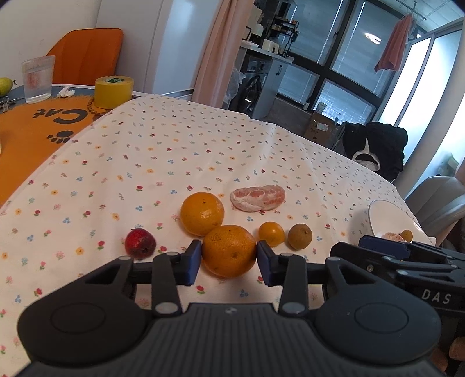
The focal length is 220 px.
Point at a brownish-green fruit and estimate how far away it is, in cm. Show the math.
Position in the image: (300, 235)
Endpoints: (290, 246), (309, 227)
Apparent size = sqrt((309 - 290)^2 + (246 - 227)^2) = 27 px
True size ≈ 2.8 cm
Distance = focal length * true size / apparent size = 220 * 2.8 / 27 = 22.8 cm
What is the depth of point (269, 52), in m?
1.529
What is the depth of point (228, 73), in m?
1.119
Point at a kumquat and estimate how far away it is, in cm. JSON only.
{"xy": [271, 233], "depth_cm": 20.1}
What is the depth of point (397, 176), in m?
1.073
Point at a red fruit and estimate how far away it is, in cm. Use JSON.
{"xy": [140, 243], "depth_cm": 14.9}
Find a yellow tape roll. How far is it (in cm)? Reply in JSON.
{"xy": [114, 91], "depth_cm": 32.4}
